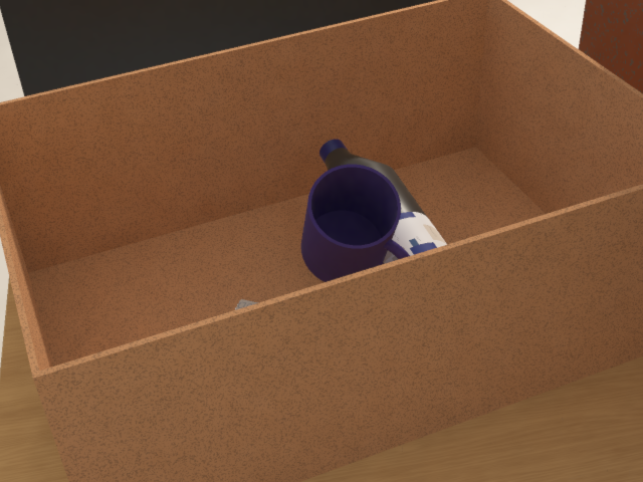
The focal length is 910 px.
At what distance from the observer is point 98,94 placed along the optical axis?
951 mm

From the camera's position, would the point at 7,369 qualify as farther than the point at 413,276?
Yes

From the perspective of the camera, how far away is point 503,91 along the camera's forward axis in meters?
1.104

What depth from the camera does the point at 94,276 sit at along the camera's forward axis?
103.5cm

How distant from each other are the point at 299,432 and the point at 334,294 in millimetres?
148

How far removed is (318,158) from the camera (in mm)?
1117

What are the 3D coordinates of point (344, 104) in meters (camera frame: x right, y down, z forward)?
(0.027, -0.162, 1.085)

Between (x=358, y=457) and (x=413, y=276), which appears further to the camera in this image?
(x=358, y=457)

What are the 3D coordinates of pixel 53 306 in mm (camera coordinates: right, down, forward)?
(-295, 73, 998)

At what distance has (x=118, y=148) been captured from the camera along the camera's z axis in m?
0.997

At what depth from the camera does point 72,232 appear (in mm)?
1037

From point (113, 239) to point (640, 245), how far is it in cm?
58.4

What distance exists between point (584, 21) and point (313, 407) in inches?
28.73

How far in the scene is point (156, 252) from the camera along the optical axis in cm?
106.4

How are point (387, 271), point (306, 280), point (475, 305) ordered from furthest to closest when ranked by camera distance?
point (306, 280), point (475, 305), point (387, 271)

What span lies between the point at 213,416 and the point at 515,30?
0.585 m

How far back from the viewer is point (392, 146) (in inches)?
45.35

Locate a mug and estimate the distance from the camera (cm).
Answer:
(350,220), 89.2 cm
